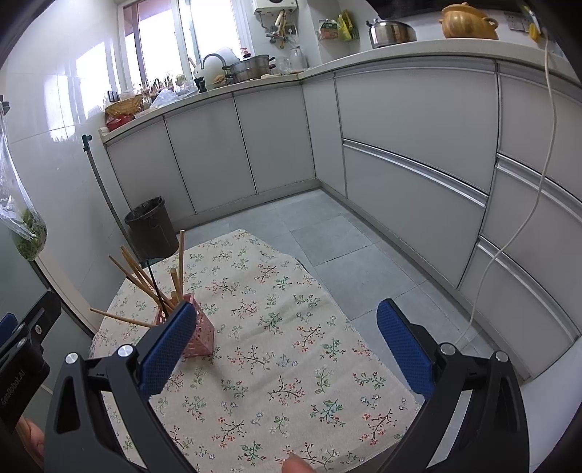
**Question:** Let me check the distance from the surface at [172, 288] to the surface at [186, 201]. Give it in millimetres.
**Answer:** ~887 millimeters

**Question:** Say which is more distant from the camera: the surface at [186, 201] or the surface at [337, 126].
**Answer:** the surface at [186, 201]

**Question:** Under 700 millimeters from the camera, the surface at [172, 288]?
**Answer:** yes

